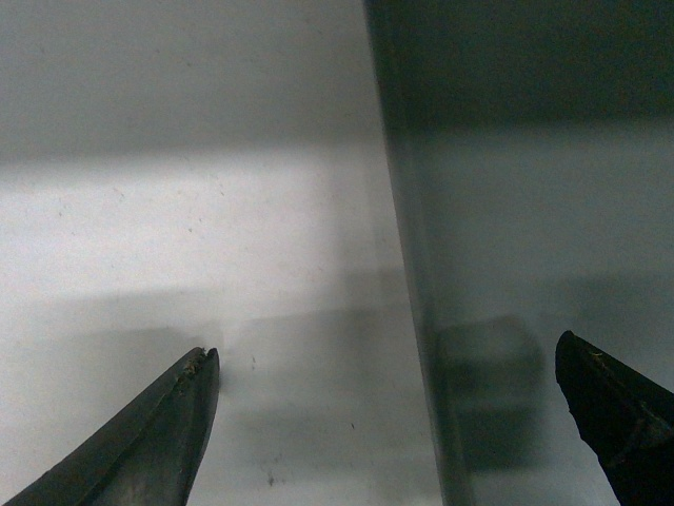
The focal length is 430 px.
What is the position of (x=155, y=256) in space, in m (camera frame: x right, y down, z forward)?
(-0.052, -0.002, 0.114)

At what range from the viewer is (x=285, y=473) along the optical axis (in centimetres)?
10.6

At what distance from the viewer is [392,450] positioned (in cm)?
10.7

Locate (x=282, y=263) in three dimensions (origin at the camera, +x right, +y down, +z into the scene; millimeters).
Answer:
(-17, 0, 114)

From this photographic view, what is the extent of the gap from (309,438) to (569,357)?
0.212ft

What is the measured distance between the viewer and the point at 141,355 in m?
0.109

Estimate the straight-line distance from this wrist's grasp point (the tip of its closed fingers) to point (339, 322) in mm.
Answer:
17

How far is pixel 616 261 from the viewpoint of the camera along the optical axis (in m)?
0.116

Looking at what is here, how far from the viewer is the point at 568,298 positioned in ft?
0.372

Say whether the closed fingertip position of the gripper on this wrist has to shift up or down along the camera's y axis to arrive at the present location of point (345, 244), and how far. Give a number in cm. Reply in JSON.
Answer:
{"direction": "up", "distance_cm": 2.8}

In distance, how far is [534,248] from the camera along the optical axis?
11.6 cm

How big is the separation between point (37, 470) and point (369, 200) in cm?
10.9

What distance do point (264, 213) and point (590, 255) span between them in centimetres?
9.0

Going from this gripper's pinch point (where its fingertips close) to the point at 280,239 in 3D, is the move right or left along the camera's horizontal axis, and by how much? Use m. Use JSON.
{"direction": "left", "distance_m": 0.027}

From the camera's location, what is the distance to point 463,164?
11.9cm

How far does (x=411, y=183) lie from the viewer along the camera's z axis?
0.118m

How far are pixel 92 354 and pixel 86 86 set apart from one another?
0.076 metres

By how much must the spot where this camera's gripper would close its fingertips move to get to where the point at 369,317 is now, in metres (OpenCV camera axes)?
(-0.003, -0.008, 0.011)

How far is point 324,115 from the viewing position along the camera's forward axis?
12.1 cm

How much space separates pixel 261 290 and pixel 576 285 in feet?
0.276

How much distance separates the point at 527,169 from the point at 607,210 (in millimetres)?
25

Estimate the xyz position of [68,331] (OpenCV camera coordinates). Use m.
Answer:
(-0.072, 0.018, 0.110)
